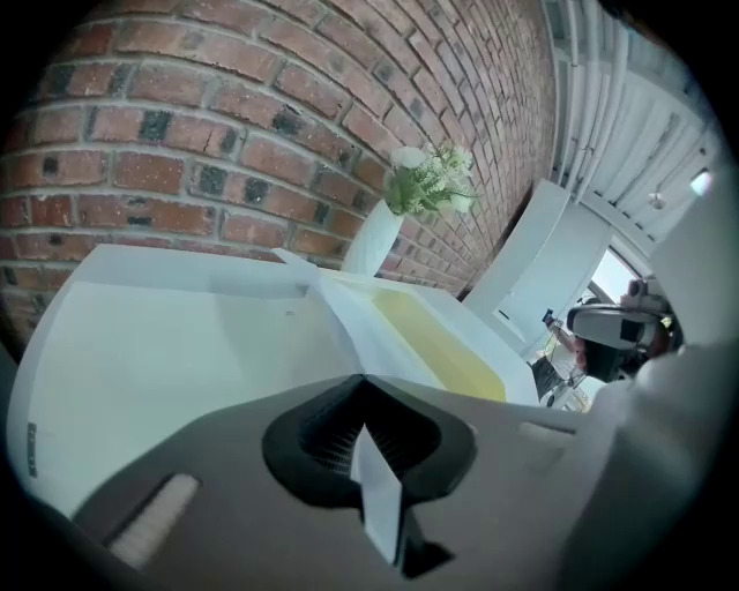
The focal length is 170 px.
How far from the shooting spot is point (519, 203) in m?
1.036

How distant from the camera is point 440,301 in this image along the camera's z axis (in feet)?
2.282

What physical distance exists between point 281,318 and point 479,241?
1.128 m

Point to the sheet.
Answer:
(342, 316)

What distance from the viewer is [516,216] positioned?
118.6 cm

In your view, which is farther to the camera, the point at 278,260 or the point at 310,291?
the point at 278,260

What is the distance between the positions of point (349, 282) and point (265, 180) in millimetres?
206

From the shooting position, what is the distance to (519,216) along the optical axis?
124.4 cm

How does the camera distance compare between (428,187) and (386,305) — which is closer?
(428,187)

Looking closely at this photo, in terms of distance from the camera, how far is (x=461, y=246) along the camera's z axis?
0.795 m

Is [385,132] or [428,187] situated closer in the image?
[428,187]

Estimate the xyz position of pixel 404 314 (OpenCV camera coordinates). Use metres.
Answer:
(0.073, 0.043, 0.332)

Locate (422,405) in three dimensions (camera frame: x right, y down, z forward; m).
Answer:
(0.024, 0.049, 0.066)

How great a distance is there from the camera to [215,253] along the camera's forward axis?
22.9 cm

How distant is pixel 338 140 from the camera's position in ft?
0.761

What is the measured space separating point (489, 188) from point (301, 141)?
79.3 centimetres

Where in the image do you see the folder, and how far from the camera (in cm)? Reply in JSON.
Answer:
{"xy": [433, 346], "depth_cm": 28.9}

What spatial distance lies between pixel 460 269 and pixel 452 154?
3.065 ft

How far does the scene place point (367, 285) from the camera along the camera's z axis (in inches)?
11.76
